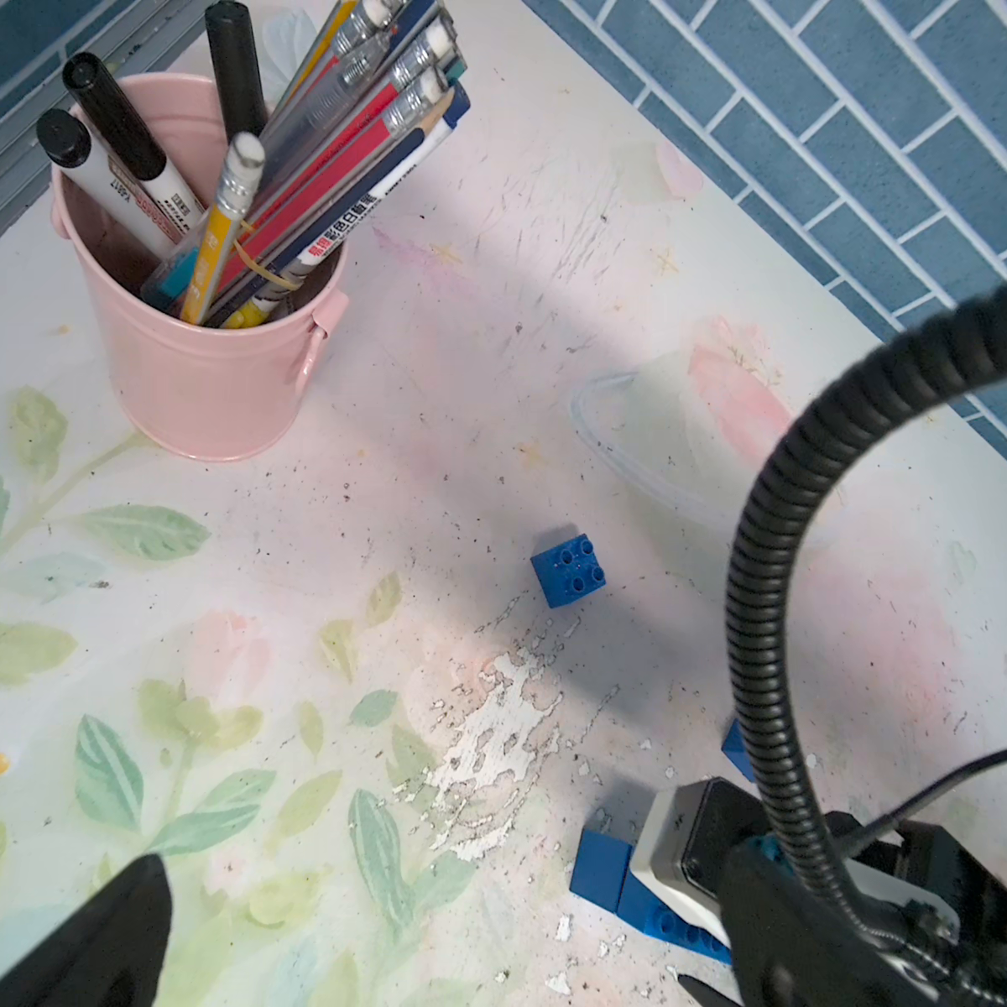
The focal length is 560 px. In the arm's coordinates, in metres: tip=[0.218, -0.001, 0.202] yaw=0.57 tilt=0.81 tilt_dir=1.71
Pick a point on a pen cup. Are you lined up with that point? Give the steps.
Pen cup: pixel (209, 386)
Where the gripper would land if lowered vertically: (283, 751)
Error right in the picture ≈ -0.047 m
Error up in the picture ≈ 0.132 m
Picture right, in the arm's axes = (cos(yaw), sin(yaw)) = (cos(0.57), sin(0.57)) = (0.842, 0.540)
Picture up, in the arm's axes = (-sin(yaw), cos(yaw)) = (-0.540, 0.842)
Move = error right × picture right + error up × picture up = -0.047 × (0.842, 0.540) + 0.132 × (-0.540, 0.842) = (-0.111, 0.086) m
New position = tip + move = (0.218, -0.001) + (-0.111, 0.086) = (0.107, 0.085) m
Distance to move = √((-0.111)² + 0.086²) = 0.140 m
Lined up (within 0.02 m)? 0.140 ≥ 0.02, so no
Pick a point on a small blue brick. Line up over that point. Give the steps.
Small blue brick: pixel (567, 568)
Where the gripper would land if lowered vertically: (283, 751)
Error right in the picture ≈ 0.154 m
Error up in the picture ≈ 0.092 m
Picture right, in the arm's axes = (cos(yaw), sin(yaw)) = (cos(0.57), sin(0.57)) = (0.842, 0.540)
Picture up, in the arm's axes = (-sin(yaw), cos(yaw)) = (-0.540, 0.842)
Move = error right × picture right + error up × picture up = 0.154 × (0.842, 0.540) + 0.092 × (-0.540, 0.842) = (0.080, 0.161) m
New position = tip + move = (0.218, -0.001) + (0.080, 0.161) = (0.298, 0.160) m
Distance to move = √(0.080² + 0.161²) = 0.180 m
Lined up to begin with (within 0.02 m)? 0.180 ≥ 0.02, so no
